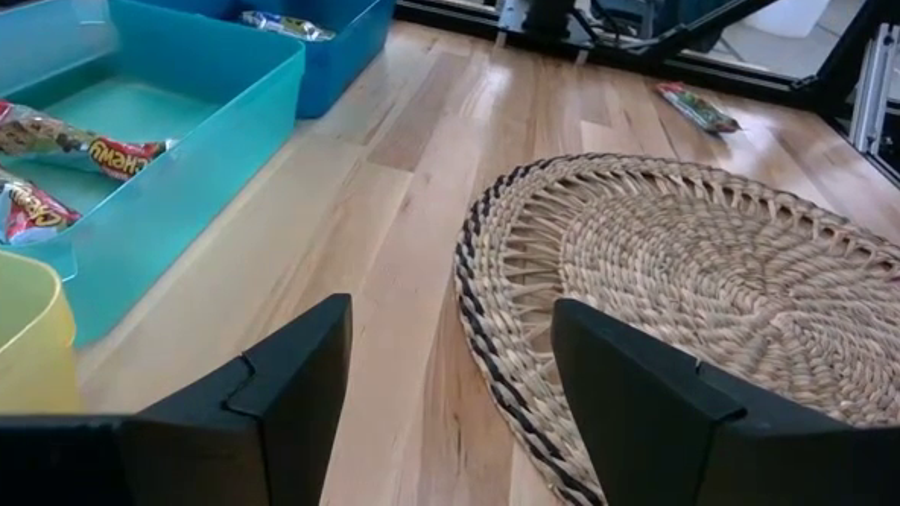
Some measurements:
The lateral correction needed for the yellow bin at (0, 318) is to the left.
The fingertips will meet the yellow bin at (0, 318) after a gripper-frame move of 159 mm to the left, 31 mm down and 56 mm forward.
